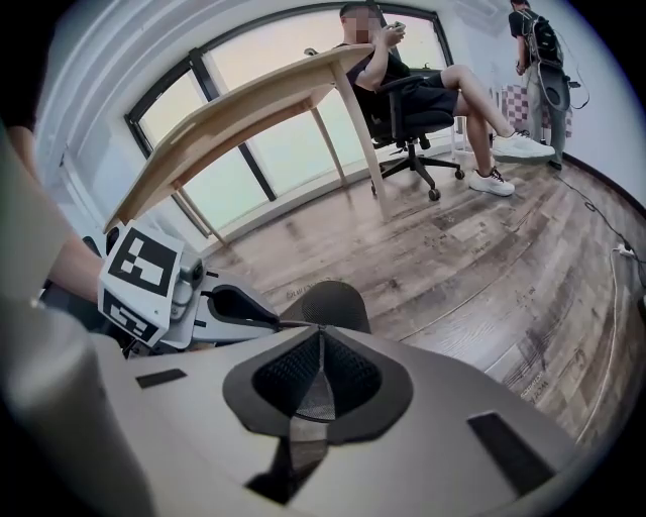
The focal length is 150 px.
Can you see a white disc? No.
Tell me how far into the scene the black swivel chair sits, measured from the camera. 603mm.
